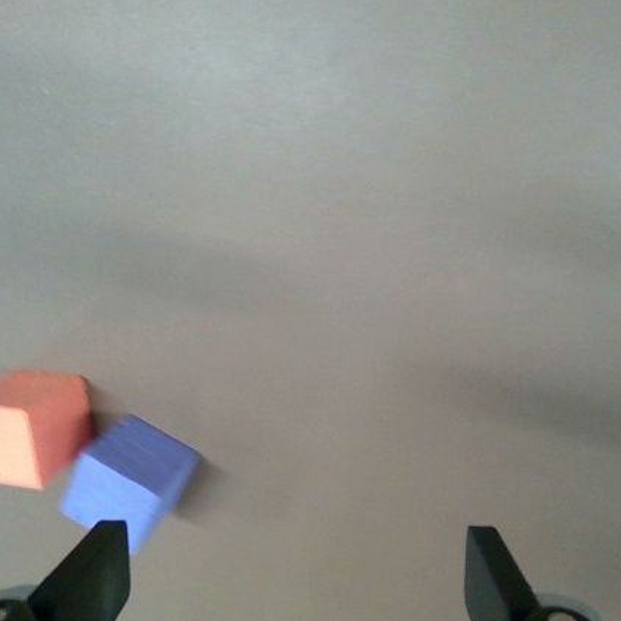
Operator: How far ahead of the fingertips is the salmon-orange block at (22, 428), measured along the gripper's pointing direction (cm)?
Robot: 20.9 centimetres
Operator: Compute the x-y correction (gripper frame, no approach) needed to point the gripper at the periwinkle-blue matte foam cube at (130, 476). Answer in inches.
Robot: 4.9 inches left / 1.9 inches down
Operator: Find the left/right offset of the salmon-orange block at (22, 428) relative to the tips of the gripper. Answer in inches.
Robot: 7.7 inches left
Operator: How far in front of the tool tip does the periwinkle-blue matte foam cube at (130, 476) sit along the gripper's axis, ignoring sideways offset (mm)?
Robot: 210 millimetres
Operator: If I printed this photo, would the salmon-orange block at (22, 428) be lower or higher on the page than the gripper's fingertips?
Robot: higher
